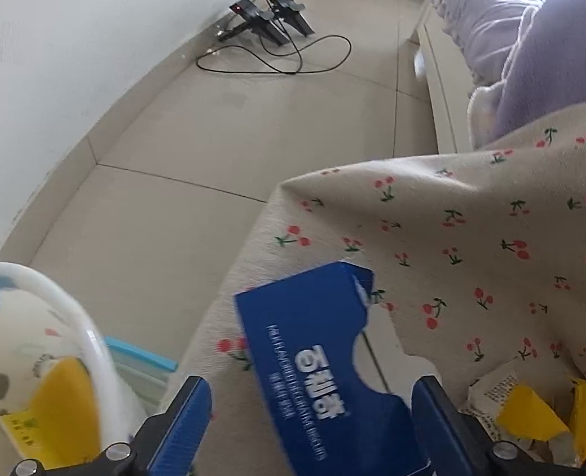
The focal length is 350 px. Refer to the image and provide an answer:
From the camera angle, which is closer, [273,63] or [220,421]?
[220,421]

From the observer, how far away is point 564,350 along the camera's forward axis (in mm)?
170

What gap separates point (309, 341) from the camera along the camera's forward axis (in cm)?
13.0

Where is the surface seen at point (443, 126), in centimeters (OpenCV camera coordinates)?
(35.6, -28.2, 75.8)

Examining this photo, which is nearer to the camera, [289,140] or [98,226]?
[98,226]

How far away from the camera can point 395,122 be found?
90.1 centimetres

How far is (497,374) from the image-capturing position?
157 mm

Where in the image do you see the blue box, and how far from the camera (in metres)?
[325,392], 0.119 metres

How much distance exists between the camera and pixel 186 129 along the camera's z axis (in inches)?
29.38

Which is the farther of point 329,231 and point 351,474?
point 329,231

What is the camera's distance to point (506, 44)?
31.6 cm

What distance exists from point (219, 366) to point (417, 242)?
127mm

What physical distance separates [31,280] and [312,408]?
0.18 meters

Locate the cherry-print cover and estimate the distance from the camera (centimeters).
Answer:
[550,262], 15.0 centimeters

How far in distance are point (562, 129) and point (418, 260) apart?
0.11 m

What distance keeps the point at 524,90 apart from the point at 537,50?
28mm

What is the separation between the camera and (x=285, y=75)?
95.0cm

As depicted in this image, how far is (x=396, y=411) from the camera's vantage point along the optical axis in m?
0.12

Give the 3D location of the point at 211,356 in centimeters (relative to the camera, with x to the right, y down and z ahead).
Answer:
(-3.7, 5.2, 14.5)
